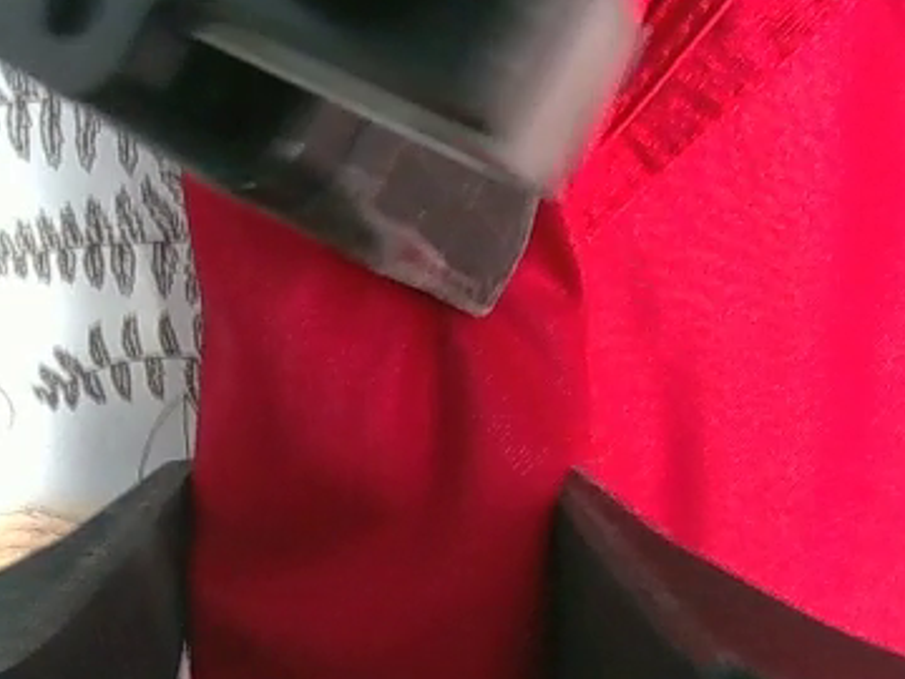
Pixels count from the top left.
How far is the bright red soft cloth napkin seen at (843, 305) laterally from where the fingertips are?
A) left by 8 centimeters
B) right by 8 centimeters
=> B
